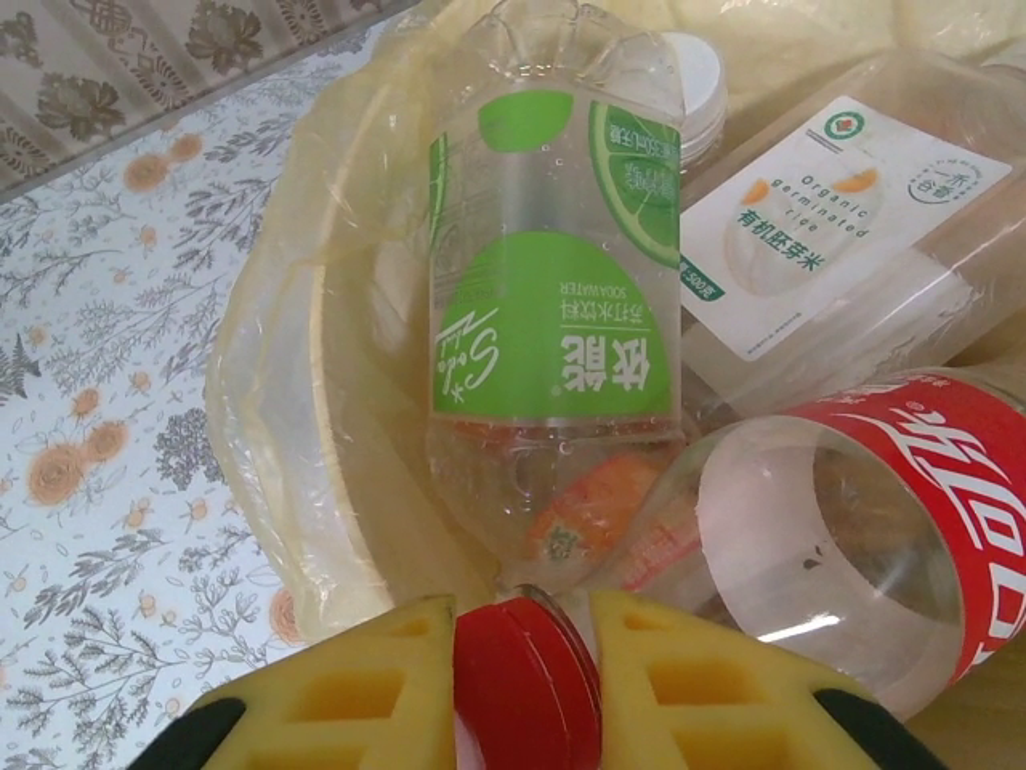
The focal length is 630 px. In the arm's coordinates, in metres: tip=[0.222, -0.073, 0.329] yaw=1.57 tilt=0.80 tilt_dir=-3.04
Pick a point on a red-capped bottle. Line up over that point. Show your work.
Red-capped bottle: pixel (531, 693)
Going straight down, the gripper lands at: (525, 623)
Error right in the picture ≈ 0.002 m
Error up in the picture ≈ -0.008 m
Picture right, in the arm's axes = (cos(yaw), sin(yaw)) = (cos(1.57), sin(1.57)) = (0.001, 1.000)
Picture up, in the arm's axes = (-sin(yaw), cos(yaw)) = (-1.000, 0.001)
Move = error right · picture right + error up · picture up = 0.002 · (0.001, 1.000) + (-0.008) · (-1.000, 0.001) = (0.008, 0.002) m
Goal = tip + move = (0.222, -0.073) + (0.008, 0.002) = (0.230, -0.071) m
Length of the move = √(0.008² + 0.002²) = 0.008 m
Lined up already (within 0.02 m)? 0.008 < 0.02, so yes
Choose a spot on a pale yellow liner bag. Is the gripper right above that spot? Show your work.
Pale yellow liner bag: pixel (298, 371)
Going straight down, the gripper lands at: (525, 623)
Error right in the picture ≈ -0.049 m
Error up in the picture ≈ 0.051 m
Picture right, in the arm's axes = (cos(yaw), sin(yaw)) = (cos(1.57), sin(1.57)) = (0.001, 1.000)
Picture up, in the arm's axes = (-sin(yaw), cos(yaw)) = (-1.000, 0.001)
Move = error right · picture right + error up · picture up = -0.049 · (0.001, 1.000) + 0.051 · (-1.000, 0.001) = (-0.051, -0.049) m
Goal = tip + move = (0.222, -0.073) + (-0.051, -0.049) = (0.171, -0.122) m
Length of the move = √((-0.051)² + (-0.049)²) = 0.071 m
Lined up (within 0.02 m)? 0.071 ≥ 0.02, so no
